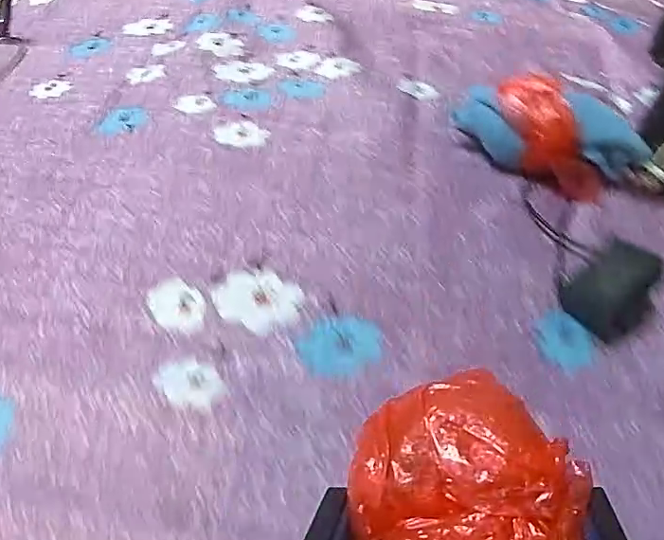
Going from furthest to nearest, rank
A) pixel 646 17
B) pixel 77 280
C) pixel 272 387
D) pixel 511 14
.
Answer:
pixel 646 17 > pixel 511 14 > pixel 77 280 > pixel 272 387

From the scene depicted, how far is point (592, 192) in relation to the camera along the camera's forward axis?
8.69 inches

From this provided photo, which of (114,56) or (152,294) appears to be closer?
(152,294)

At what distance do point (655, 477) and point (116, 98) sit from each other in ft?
0.853

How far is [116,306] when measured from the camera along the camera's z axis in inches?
6.58

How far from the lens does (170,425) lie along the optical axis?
14.2cm

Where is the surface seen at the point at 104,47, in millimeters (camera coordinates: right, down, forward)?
(-127, -121, 284)

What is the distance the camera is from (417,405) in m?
0.109

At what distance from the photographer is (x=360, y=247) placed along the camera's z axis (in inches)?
7.57

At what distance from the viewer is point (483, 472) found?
9.8 cm

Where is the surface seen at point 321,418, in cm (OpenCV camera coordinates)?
(-0.3, 3.8, 14.7)

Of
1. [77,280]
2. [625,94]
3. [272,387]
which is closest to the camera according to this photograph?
[272,387]

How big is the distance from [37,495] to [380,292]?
4.53 inches

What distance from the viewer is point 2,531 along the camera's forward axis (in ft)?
0.380

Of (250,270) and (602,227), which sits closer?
(250,270)

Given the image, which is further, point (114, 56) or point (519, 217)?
point (114, 56)

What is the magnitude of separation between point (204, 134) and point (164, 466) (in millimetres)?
141

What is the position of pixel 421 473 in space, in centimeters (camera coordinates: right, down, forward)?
(1.5, 3.6, 10.0)

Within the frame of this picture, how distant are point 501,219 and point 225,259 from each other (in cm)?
10.0

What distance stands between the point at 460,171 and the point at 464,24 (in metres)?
0.163

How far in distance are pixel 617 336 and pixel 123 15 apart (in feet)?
1.031

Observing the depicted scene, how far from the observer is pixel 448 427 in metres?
0.104

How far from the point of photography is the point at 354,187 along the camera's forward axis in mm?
214
